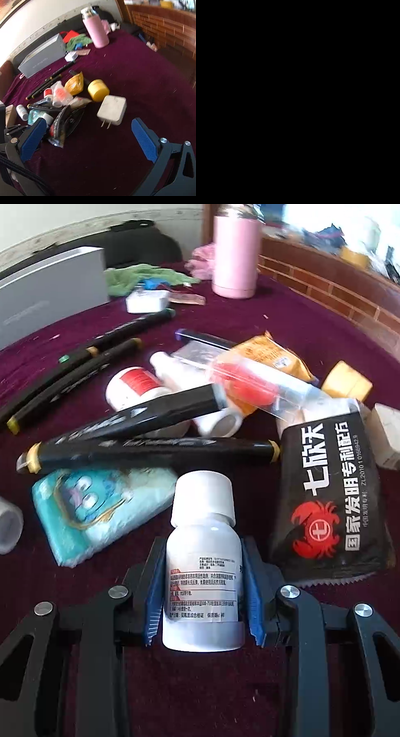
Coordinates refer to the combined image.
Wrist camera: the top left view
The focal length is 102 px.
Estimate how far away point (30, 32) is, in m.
1.31
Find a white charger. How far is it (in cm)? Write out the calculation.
Position in the image: (112, 110)
Opposite edges: (107, 123), (116, 95)
Size in the image = √((116 - 107)² + (123 - 95)²) = 29 px
Physical size ≈ 5.5 cm
Distance from the camera = focal length · physical size / size in the image = 102 · 5.5 / 29 = 19.3 cm
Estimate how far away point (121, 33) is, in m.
0.41
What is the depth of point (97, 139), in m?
0.17
